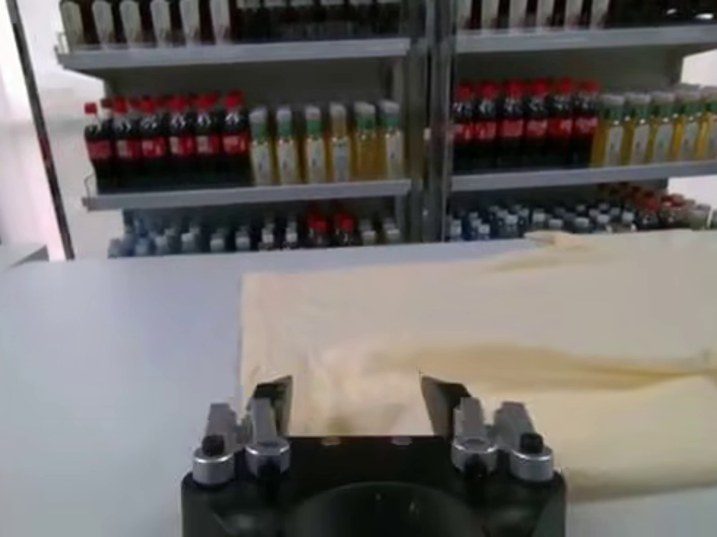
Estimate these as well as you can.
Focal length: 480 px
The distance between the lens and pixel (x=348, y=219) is 54.5 inches.
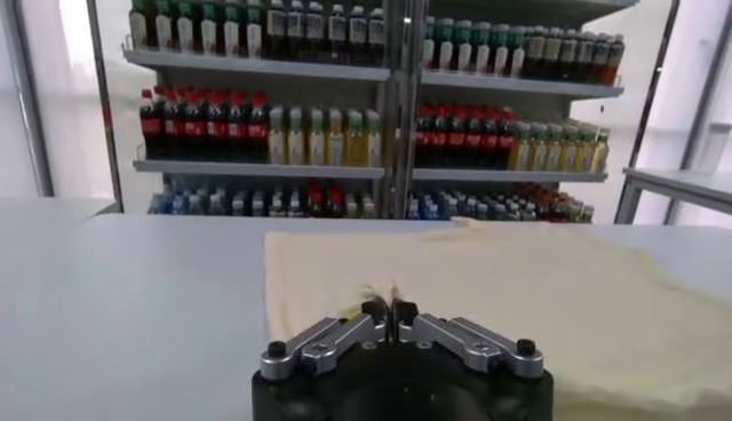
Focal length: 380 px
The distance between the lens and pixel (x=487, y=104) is 69.2 inches.
